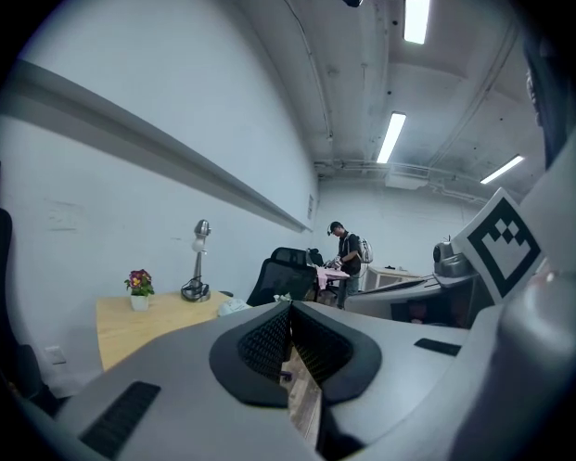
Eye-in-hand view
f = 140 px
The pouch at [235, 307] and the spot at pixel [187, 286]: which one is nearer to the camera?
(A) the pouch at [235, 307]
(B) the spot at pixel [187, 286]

(A) the pouch at [235, 307]

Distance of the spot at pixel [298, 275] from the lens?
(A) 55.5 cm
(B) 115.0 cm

(B) 115.0 cm

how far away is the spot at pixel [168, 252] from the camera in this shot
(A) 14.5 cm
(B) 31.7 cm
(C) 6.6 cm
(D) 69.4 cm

(D) 69.4 cm

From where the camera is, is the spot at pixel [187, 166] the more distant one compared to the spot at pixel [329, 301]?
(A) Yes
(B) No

(B) No

